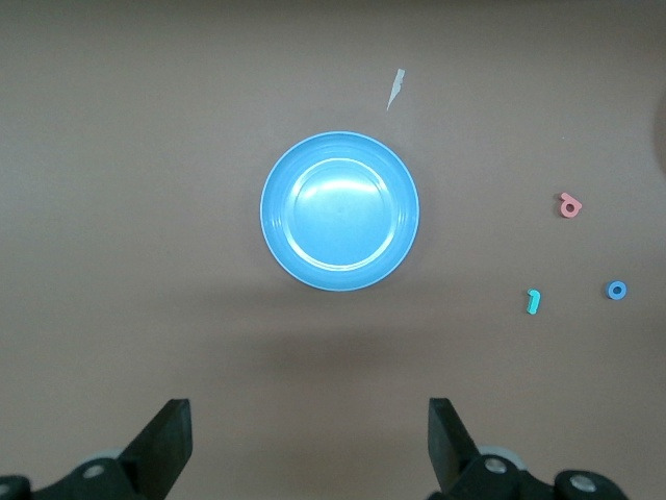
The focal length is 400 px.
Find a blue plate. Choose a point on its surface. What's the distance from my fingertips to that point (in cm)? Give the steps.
Where the fingertips would meet: at (310, 407), depth ≈ 16.4 cm
Blue plate: at (338, 198), depth ≈ 51.8 cm
Forward = object depth − fingertip depth = 51.8 − 16.4 = 35.4 cm
Right of the fingertips ≈ 1.3 cm
Down from the fingertips ≈ -13.4 cm
Distance = √(forward² + right² + down²) = √(35.4² + 1.3² + (-13.4)²) = 37.9 cm
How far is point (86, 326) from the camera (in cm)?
53.3
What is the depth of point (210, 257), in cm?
52.7
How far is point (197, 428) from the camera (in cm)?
54.8
